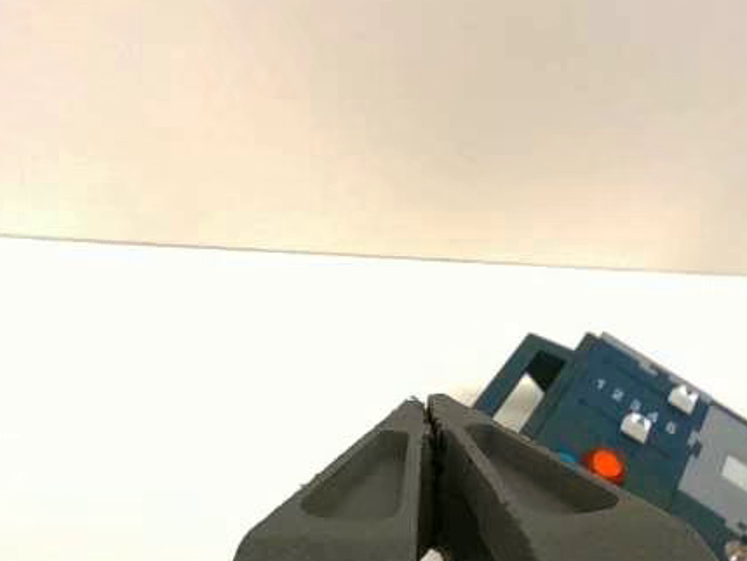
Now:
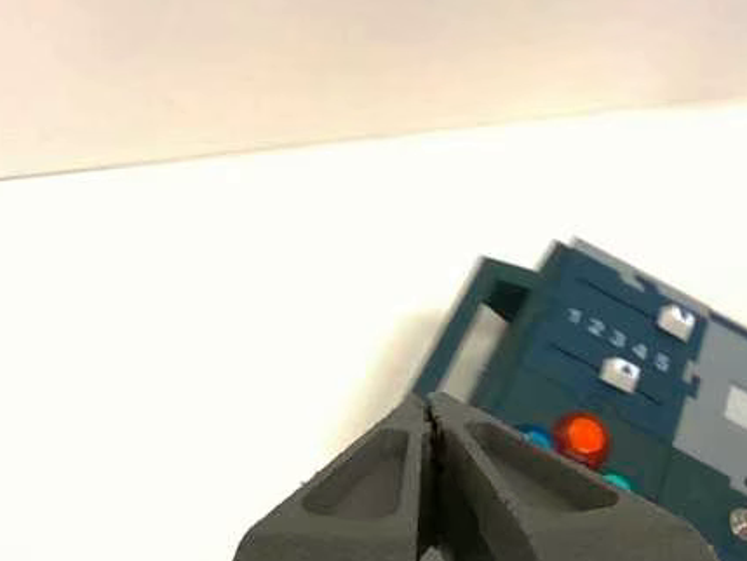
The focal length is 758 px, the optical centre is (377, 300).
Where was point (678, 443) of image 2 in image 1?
[682, 487]
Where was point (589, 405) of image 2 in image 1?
[609, 446]
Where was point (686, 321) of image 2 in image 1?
[691, 397]
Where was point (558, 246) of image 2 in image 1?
[589, 337]
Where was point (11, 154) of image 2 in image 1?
[168, 224]
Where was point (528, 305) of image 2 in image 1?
[562, 374]
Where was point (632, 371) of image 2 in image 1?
[646, 424]
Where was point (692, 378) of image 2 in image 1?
[695, 443]
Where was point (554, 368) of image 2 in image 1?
[581, 416]
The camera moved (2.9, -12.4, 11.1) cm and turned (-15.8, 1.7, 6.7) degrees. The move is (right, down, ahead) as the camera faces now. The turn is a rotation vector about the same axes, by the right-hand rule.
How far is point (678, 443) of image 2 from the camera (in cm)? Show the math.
In image 1: (682, 487)
Lens distortion: small
Corrected for the turn = (682, 487) rotated by (15.8, -1.7, -6.7) degrees = (657, 240)
Shift in y = 240 - 443 = -203 px
Pixels from centre = 240 - 300 = -60 px
Depth = (focal length * move down - pixels from centre * move ahead) / shift = (758 * (-12.4) - (-60) * 11.1) / (-203) = (-9399.2 - (-666)) / (-203) = -8733.2 / (-203) = 43.0 cm
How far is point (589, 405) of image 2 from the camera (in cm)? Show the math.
In image 1: (609, 446)
Lens distortion: small
Corrected for the turn = (609, 446) rotated by (15.8, -1.7, -6.7) degrees = (585, 209)
Shift in y = 209 - 405 = -196 px
Pixels from centre = 209 - 300 = -91 px
Depth = (focal length * move down - pixels from centre * move ahead) / shift = (758 * (-12.4) - (-91) * 11.1) / (-196) = (-9399.2 - (-1010.1)) / (-196) = -8389.1 / (-196) = 42.8 cm
